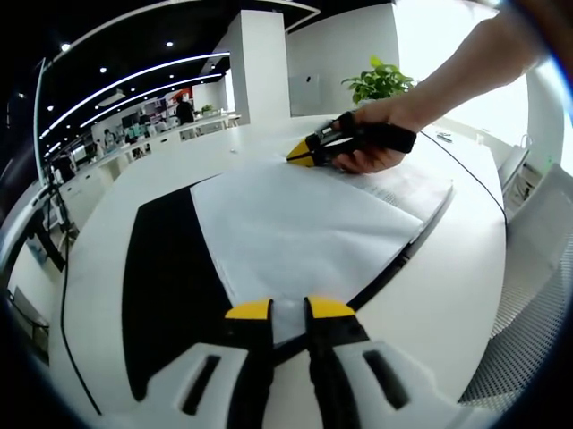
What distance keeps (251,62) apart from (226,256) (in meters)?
2.953

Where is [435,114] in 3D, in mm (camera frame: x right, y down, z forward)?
(189, -128, 161)

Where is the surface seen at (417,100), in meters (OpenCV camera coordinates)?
(0.164, -0.145, 0.165)

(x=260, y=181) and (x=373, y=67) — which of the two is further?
(x=373, y=67)

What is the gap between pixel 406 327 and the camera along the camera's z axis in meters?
0.093

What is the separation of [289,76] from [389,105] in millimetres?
3938

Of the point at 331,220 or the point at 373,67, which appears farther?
the point at 373,67

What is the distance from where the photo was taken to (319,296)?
12.3 centimetres

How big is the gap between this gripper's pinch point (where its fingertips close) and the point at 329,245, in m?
0.063

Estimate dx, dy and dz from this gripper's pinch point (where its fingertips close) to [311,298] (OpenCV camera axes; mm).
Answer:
(10, -8, -11)

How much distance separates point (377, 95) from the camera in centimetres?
65.4

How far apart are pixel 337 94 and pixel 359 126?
9.870 ft

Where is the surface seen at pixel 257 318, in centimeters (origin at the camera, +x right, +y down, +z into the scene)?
(-1.6, 5.3, 8.4)

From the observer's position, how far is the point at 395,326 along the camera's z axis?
0.096 m

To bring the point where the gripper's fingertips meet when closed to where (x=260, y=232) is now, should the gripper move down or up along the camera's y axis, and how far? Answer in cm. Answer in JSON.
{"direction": "up", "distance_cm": 4.0}

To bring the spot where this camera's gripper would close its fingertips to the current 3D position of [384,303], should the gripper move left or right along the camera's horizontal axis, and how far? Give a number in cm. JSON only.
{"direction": "right", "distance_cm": 6.6}

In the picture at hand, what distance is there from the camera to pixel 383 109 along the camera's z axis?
0.663ft

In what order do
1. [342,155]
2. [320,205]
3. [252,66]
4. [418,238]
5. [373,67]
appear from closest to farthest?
[418,238] → [320,205] → [342,155] → [373,67] → [252,66]

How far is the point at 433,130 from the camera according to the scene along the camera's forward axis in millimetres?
907

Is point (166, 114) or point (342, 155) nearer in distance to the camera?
point (342, 155)

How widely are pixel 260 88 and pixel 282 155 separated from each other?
2.670m

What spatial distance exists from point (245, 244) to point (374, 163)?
0.198 metres

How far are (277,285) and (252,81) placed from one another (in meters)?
2.916

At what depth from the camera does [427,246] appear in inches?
5.88

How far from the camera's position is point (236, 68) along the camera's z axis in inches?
86.88

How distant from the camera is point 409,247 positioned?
15.2 centimetres

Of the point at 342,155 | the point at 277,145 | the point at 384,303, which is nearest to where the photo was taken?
the point at 384,303
